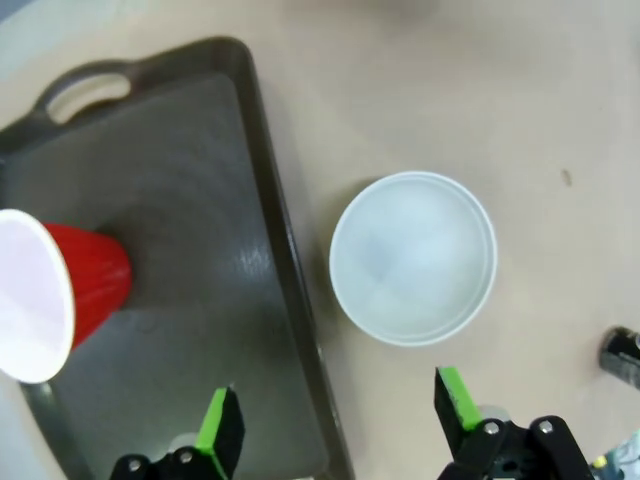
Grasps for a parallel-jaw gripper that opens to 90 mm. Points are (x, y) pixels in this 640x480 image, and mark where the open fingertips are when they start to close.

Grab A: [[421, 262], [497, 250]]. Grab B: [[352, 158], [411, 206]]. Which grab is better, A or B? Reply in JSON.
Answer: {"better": "A", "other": "slips"}

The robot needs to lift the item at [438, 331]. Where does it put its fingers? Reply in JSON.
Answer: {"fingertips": [[408, 249], [433, 167]]}

